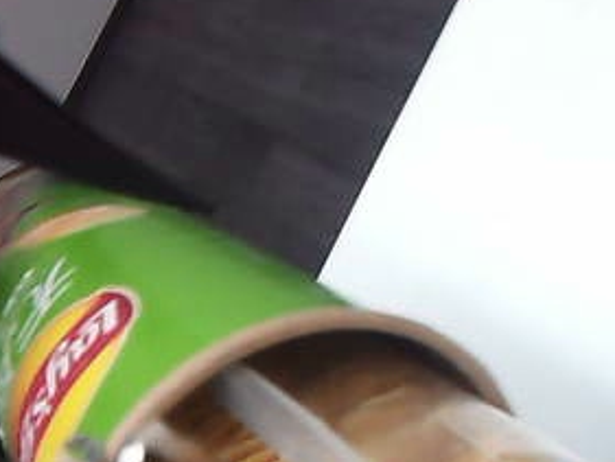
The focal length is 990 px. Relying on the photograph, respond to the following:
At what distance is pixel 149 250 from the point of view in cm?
18.6

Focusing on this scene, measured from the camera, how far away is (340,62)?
2.265 m

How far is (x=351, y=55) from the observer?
223.3 cm

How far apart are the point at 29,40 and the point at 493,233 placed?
2845mm

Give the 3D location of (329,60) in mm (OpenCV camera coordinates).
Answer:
(52, -389, 2308)

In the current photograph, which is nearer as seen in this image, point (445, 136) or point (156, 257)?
point (156, 257)

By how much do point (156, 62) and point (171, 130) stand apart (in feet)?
1.323

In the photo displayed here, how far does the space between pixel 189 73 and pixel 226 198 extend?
0.635m

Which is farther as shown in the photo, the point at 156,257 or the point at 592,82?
the point at 592,82

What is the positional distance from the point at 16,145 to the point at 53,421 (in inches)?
5.10

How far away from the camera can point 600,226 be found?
469mm

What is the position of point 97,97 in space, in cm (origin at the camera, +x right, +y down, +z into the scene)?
(-69.0, -44.2, 349.8)

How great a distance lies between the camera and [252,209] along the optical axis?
90.82 inches

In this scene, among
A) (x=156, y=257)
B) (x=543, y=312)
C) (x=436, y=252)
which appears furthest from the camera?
(x=436, y=252)

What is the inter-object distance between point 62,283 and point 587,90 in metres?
0.391

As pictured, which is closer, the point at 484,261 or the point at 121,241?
the point at 121,241

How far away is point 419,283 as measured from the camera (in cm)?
56.7

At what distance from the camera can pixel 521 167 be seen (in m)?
0.537

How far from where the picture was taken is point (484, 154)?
569mm

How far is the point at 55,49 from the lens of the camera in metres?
3.215

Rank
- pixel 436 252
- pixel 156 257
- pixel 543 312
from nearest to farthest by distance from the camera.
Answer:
pixel 156 257 → pixel 543 312 → pixel 436 252

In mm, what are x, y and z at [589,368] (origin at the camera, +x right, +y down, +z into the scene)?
(127, 62, 437)

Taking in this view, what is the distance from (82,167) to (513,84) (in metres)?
0.362
